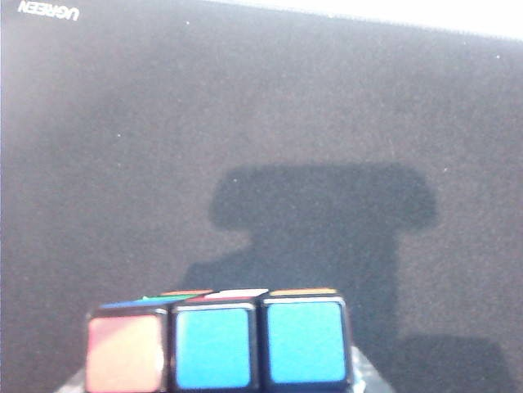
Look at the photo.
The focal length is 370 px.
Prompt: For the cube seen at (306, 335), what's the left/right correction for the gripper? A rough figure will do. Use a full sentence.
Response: To be in line with the cube seen at (306, 335), the fingertips should slide 18 mm to the right.

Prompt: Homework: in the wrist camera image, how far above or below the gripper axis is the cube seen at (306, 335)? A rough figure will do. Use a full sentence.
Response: According to the wrist camera, the cube seen at (306, 335) sits relative to the claw's center line at 13 mm up.

